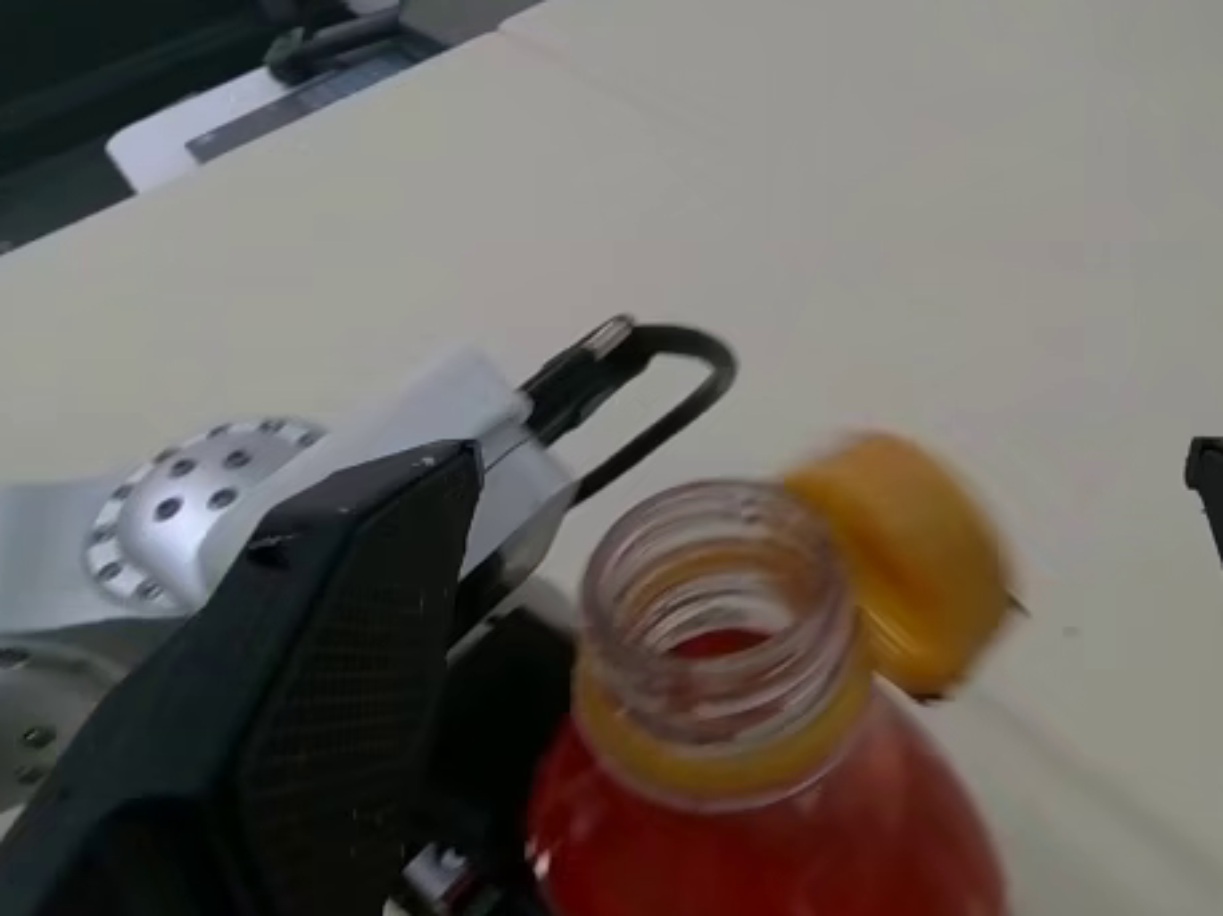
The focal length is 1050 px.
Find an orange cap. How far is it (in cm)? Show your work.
Position in the image: (897, 563)
Opposite edges: (855, 434), (970, 670)
Span in pixels = sqrt((970 - 855)**2 + (670 - 434)**2) = 263 px
Real span ~ 3.1 cm
Depth = focal length * real span / span in pixels = 1050 * 3.1 / 263 = 12.4 cm
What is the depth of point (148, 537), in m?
0.22
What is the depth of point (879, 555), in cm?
11.7
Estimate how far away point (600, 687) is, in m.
0.11
